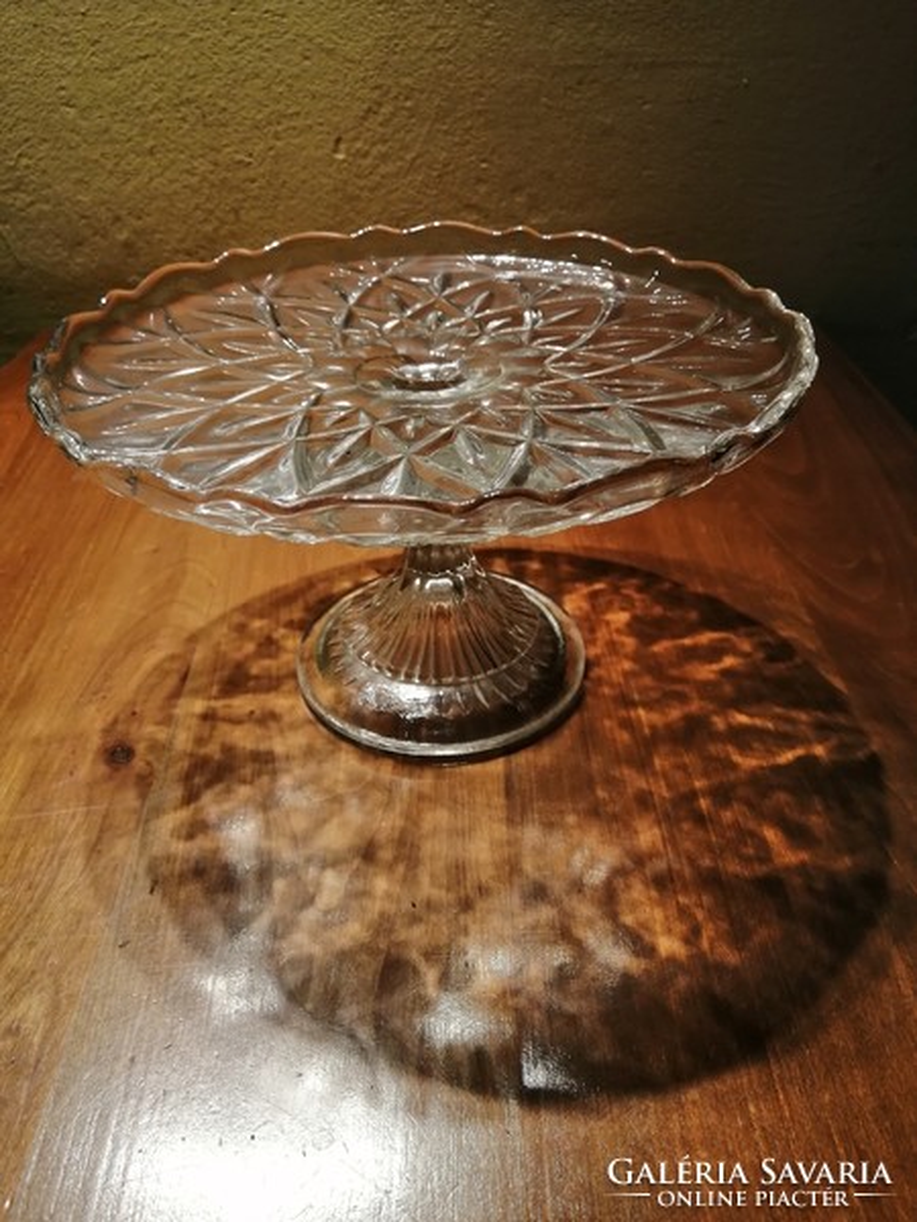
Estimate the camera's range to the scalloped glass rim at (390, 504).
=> about 0.584 m
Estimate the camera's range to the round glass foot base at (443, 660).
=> about 0.746 m
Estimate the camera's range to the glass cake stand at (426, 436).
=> about 0.700 m
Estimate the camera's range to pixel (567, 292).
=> about 0.815 m
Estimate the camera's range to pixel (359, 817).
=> about 0.670 m
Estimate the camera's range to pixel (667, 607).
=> about 0.786 m
